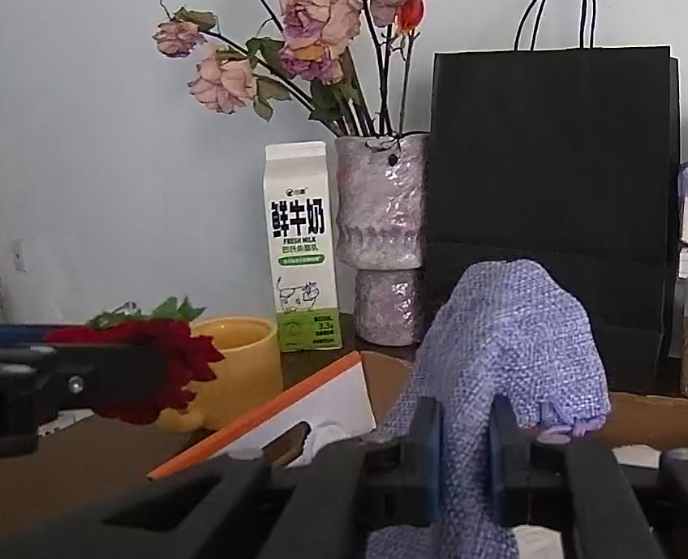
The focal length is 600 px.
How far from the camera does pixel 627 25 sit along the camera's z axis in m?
0.549

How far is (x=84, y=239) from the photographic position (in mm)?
1283

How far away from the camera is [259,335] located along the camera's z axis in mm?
560

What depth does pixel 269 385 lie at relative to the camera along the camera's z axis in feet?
1.710

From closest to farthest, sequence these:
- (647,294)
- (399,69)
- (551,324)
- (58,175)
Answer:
(551,324), (647,294), (399,69), (58,175)

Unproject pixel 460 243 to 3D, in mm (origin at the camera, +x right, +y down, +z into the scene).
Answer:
(119, -37, 610)

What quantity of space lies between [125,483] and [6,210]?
1.427m

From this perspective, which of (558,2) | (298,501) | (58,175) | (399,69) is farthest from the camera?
(58,175)

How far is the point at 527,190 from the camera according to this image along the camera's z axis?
556 millimetres

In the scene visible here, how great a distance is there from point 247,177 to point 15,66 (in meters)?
0.978

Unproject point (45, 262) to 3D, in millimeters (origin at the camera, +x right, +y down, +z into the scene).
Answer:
(-782, -40, 1435)

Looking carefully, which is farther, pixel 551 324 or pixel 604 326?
pixel 604 326

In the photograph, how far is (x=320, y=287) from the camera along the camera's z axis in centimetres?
67.5

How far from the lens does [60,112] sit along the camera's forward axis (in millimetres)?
1261

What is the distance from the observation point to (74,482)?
43.2 centimetres

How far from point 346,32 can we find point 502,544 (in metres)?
0.530

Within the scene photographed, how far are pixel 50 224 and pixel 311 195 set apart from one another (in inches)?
39.94

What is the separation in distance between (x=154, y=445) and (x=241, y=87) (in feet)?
1.216

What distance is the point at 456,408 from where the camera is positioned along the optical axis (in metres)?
0.128

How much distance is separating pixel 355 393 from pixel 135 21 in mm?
905

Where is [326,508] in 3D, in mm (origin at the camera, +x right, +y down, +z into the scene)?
(-3, 30, 75)

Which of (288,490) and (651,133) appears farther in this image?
(651,133)

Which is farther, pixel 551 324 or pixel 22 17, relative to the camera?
pixel 22 17
